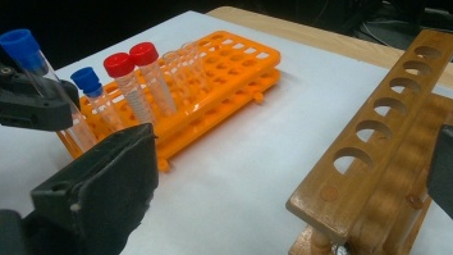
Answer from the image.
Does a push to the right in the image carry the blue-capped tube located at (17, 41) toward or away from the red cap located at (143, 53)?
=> toward
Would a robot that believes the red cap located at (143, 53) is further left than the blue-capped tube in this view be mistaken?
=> yes
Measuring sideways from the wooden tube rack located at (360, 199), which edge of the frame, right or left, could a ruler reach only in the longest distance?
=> left
